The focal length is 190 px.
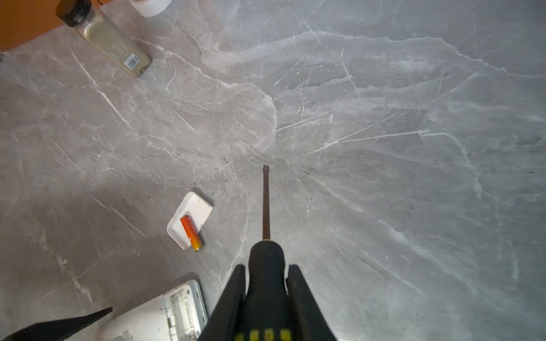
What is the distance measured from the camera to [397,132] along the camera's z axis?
0.652ft

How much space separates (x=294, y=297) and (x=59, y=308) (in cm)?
38.3

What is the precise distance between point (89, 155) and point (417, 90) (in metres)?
0.480

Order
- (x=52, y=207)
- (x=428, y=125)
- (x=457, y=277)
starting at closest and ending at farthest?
(x=457, y=277)
(x=428, y=125)
(x=52, y=207)

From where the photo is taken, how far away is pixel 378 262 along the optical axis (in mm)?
177

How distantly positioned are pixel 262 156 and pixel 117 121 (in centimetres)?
27.0

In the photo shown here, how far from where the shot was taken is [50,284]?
280 mm

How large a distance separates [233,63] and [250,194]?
18.6 centimetres

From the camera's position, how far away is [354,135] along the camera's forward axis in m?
0.210

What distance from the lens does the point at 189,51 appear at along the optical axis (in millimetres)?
317

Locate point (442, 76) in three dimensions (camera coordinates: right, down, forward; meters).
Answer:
(0.183, -0.087, 0.200)

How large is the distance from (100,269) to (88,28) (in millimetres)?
308

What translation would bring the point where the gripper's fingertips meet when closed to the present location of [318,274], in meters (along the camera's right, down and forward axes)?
(0.052, 0.050, 0.093)

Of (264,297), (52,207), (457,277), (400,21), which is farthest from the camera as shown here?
(52,207)

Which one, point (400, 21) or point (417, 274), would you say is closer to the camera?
point (417, 274)

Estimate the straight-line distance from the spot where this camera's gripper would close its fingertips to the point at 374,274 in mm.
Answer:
136

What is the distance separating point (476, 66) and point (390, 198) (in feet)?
0.502

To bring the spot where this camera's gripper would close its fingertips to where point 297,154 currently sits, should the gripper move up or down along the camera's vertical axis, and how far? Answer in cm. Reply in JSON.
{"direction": "up", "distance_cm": 6.2}

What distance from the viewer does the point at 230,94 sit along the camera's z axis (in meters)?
0.272

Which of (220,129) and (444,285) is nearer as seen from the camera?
(444,285)

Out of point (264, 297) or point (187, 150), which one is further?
point (187, 150)

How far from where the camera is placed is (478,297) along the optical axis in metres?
0.153

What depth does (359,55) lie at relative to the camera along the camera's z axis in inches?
9.09

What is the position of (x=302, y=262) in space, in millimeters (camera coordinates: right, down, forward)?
(36, 93, 195)

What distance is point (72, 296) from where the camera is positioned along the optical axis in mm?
265

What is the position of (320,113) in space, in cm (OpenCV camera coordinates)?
(6.3, -5.8, 22.8)

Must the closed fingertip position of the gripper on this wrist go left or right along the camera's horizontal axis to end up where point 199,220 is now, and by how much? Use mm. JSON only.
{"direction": "left", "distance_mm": 82}
